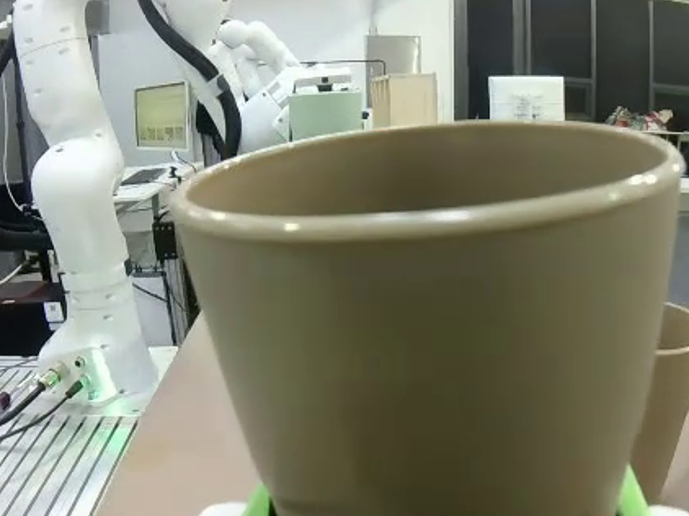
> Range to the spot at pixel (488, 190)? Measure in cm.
It's about 11.3 centimetres away.
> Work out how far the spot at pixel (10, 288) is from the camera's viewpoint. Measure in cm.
229.7 centimetres from the camera.
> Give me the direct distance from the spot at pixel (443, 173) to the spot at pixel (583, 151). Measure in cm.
Somewhere around 3.0 centimetres.
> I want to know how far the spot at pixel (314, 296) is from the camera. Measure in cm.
Maybe 6.0 centimetres.
